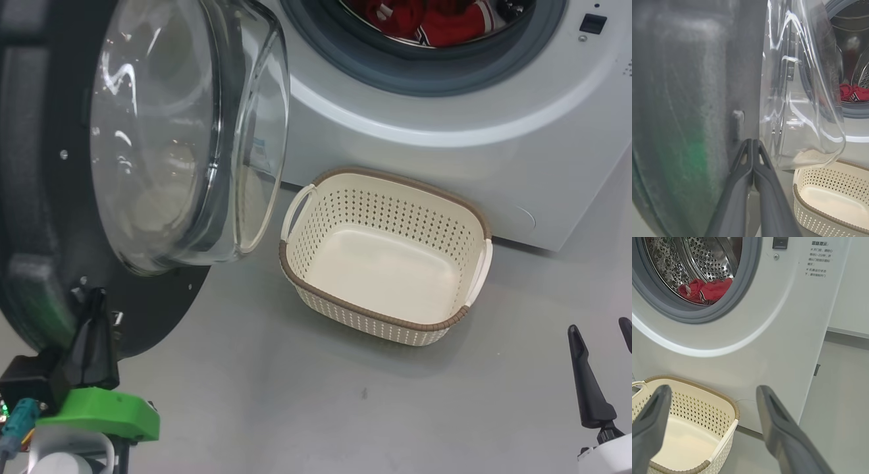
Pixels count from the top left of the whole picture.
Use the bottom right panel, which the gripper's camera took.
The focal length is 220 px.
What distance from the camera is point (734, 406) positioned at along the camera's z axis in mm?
503

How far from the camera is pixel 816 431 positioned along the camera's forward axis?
66.4cm

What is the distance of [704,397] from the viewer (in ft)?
1.833

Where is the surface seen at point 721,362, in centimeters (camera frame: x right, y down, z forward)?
(-6.8, 1.5, 50.9)

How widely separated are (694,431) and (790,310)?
41.7cm

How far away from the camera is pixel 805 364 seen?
45.0cm

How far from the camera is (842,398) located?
2.656 feet

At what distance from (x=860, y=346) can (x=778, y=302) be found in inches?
33.19

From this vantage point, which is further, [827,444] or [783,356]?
[827,444]

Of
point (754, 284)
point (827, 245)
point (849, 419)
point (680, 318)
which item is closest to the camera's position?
point (827, 245)

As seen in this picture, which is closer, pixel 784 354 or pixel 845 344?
pixel 784 354

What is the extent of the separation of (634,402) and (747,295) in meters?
0.386

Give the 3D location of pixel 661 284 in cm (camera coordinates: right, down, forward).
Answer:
(-23.0, -18.5, 55.9)

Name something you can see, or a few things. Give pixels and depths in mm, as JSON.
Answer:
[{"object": "clothes", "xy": [705, 289], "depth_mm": 539}]

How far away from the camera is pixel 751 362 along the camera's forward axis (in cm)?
48.5

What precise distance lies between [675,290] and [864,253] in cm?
71.4

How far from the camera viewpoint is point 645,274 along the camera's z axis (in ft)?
1.766

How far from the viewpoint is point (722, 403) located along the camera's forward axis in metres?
0.536
